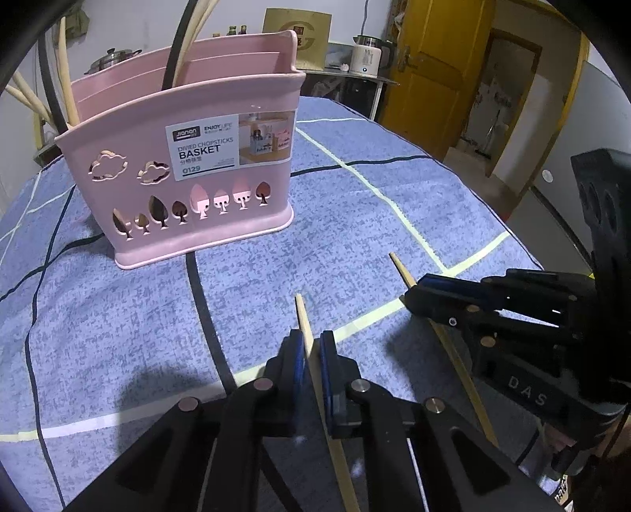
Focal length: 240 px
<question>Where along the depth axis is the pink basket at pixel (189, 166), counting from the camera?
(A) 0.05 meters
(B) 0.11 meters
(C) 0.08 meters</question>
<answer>(B)</answer>
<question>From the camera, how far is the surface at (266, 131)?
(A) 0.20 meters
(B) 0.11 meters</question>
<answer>(B)</answer>
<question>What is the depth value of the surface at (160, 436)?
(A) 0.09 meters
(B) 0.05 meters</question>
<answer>(B)</answer>
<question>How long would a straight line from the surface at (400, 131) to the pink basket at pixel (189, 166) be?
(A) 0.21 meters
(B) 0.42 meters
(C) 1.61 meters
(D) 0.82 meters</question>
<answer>(C)</answer>
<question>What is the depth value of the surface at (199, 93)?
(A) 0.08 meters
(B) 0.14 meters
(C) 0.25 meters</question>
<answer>(A)</answer>
